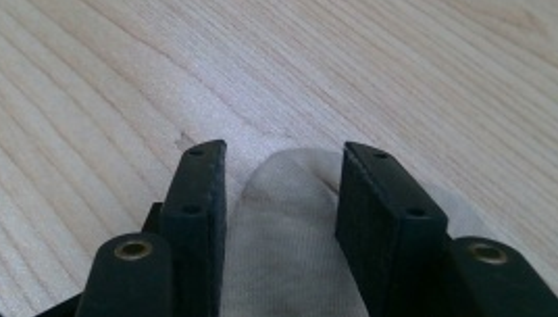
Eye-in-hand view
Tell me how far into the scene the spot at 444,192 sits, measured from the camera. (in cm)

Estimated at 12.7cm.

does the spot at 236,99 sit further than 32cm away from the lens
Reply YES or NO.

NO

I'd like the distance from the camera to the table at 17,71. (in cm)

Around 12.5cm.

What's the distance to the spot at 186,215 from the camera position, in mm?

Looks like 70mm.

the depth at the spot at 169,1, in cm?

I'd say 14.1cm.

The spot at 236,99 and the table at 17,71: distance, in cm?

roughly 6.3cm

